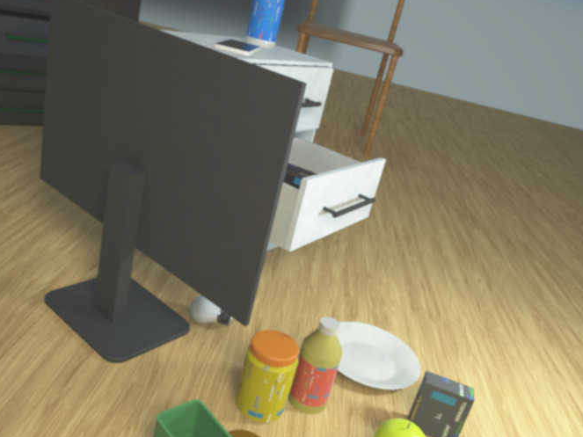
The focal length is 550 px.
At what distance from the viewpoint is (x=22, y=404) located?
736 mm

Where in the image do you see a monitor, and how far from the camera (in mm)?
[166,171], 805 mm

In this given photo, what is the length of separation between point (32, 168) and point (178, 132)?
848mm

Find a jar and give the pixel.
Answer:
(266, 375)

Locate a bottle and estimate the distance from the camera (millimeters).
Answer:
(268, 2), 1150 millimeters

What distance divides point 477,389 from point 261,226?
22.42 inches

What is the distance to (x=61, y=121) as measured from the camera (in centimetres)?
95.7

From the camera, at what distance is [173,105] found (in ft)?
2.53

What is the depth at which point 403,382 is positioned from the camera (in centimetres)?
95.1

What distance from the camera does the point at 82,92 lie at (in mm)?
904

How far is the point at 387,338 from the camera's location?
1.06 meters

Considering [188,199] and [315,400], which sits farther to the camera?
[315,400]

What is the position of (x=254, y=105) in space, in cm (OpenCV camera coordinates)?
(-4.6, -14.1, 67.9)

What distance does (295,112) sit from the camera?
64.2cm

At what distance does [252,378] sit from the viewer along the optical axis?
0.78 metres

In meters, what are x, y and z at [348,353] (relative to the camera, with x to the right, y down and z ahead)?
(0.104, 0.245, 1.010)

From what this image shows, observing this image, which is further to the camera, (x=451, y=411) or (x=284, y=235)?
(x=284, y=235)

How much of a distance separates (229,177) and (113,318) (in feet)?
1.18

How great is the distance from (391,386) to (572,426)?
0.34 meters

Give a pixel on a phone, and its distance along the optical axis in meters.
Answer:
[237,47], 1.030 meters

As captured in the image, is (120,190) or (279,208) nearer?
(120,190)
